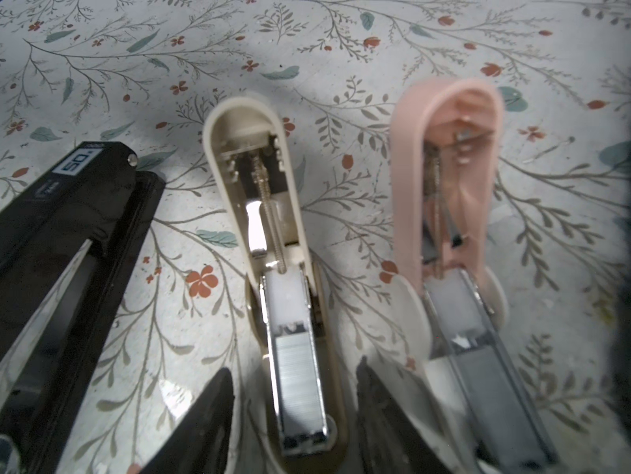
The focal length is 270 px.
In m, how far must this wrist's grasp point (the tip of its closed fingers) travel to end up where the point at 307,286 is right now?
0.032

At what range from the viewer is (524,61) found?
166 mm

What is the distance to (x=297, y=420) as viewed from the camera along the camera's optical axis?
0.084 m

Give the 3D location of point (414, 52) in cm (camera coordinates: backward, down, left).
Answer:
(-17.9, -11.5, -6.5)

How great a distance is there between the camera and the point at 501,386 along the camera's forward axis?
84mm

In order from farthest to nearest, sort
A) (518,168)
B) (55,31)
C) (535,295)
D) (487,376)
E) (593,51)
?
(55,31) > (593,51) > (518,168) > (535,295) > (487,376)

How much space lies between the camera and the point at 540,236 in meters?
0.120

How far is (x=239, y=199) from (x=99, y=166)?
0.266ft

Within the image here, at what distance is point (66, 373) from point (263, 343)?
0.287 ft

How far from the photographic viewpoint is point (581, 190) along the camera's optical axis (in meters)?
0.127

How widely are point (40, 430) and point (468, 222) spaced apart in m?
0.169

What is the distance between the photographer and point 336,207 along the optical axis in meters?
0.133

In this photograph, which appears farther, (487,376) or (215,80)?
(215,80)

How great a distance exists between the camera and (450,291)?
0.301 ft

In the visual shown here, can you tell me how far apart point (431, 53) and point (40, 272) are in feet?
0.763

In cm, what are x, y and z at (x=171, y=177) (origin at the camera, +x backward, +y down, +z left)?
(-15.1, -3.3, 8.6)

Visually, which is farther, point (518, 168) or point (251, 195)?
point (518, 168)

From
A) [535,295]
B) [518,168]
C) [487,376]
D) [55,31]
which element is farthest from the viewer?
[55,31]

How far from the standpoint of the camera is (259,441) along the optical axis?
9.5 cm

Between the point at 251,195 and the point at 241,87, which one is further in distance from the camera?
the point at 241,87

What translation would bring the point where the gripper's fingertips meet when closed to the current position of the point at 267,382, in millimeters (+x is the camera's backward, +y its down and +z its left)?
(-7, 4, 10)

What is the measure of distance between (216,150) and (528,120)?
0.161m

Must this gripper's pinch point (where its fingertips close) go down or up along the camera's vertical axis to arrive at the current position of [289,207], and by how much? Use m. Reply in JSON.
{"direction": "up", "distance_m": 0.058}

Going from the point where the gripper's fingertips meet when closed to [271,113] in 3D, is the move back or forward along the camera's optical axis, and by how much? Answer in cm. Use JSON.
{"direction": "back", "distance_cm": 2.8}

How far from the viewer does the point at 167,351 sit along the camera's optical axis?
0.360 feet

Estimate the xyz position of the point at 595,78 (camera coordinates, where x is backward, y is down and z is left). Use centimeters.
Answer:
(-15.5, -8.0, -15.1)

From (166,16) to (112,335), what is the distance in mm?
270
